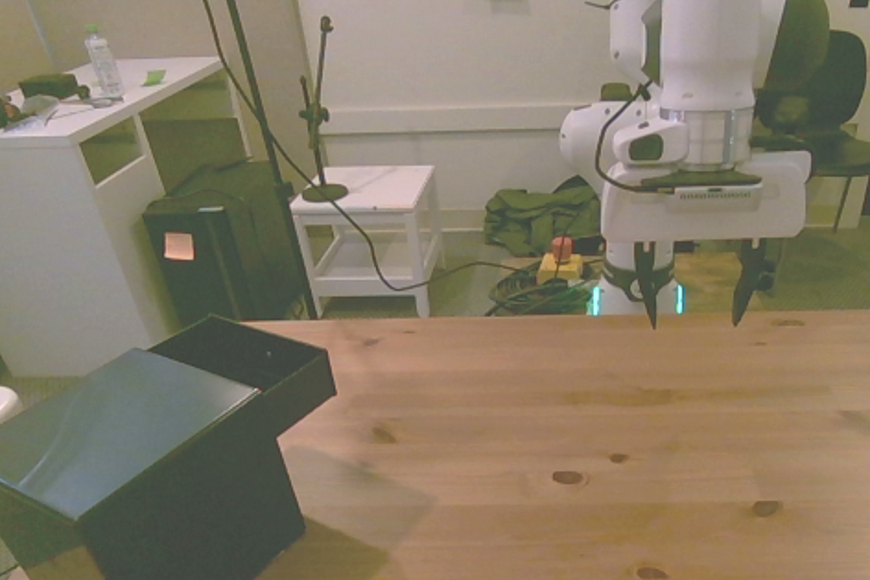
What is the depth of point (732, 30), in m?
0.602
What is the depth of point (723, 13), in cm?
59.6
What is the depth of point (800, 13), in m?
0.673
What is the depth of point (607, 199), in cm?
69.2
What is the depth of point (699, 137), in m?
0.643
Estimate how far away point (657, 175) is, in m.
0.674
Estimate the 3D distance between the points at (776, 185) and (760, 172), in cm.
2.2
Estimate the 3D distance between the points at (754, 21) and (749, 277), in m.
0.237
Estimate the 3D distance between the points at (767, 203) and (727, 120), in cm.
9.8
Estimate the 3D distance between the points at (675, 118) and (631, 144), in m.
0.044
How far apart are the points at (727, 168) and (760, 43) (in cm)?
10.7
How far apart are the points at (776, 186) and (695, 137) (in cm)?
10.2
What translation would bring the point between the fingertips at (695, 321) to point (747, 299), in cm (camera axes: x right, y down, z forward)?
4.7, -2.1, -2.5
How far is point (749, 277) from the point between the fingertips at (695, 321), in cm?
7.2
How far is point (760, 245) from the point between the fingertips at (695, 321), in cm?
10.3
